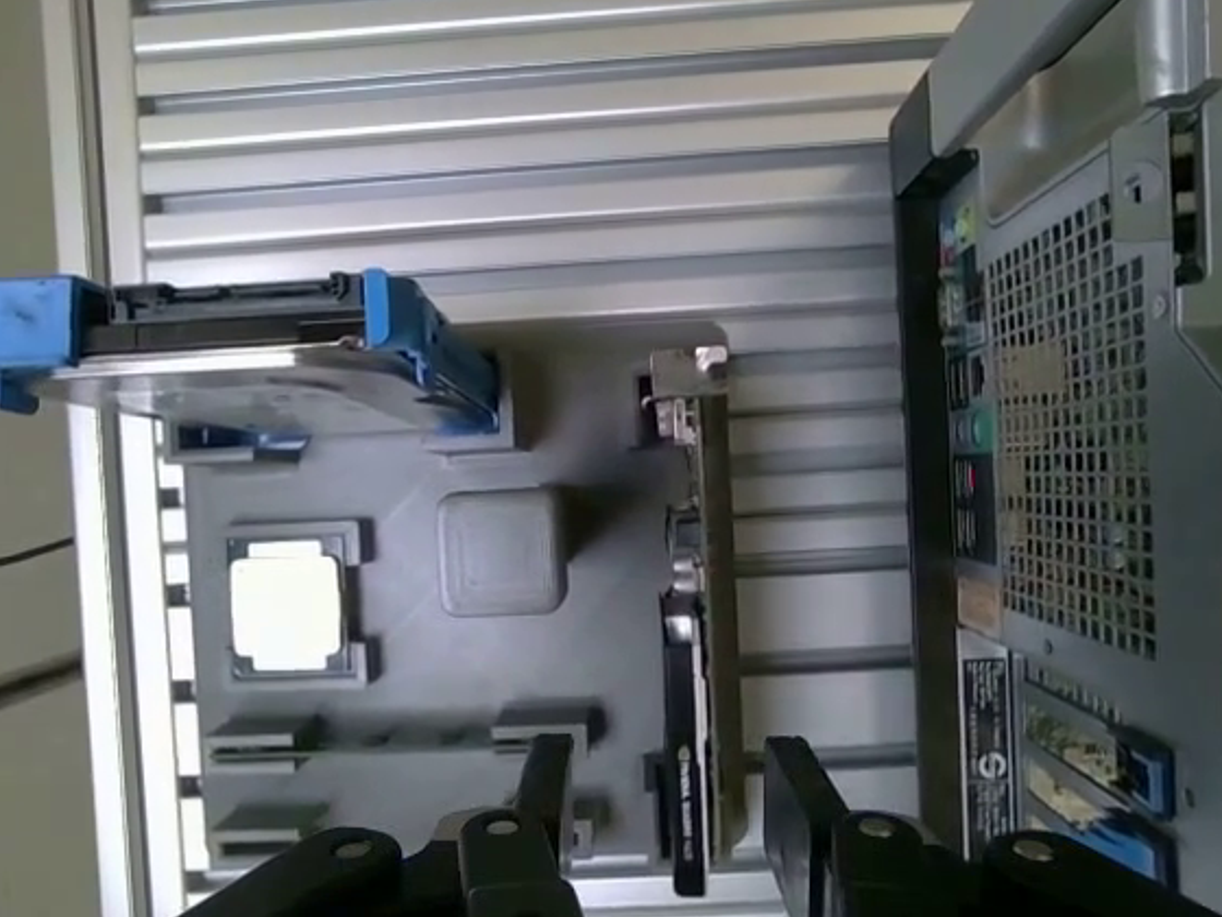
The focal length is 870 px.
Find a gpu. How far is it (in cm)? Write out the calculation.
Position in the image: (697, 621)
Endpoints: (679, 588), (688, 895)
Apparent size = sqrt((688 - 679)**2 + (895 - 588)**2) = 307 px
Real size ~ 9.7 cm
Depth = focal length * real size / apparent size = 870 * 9.7 / 307 = 27.5 cm
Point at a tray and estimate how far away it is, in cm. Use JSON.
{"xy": [592, 472], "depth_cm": 33.5}
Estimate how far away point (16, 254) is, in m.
1.20
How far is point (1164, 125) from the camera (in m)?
0.18
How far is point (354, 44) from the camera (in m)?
0.34
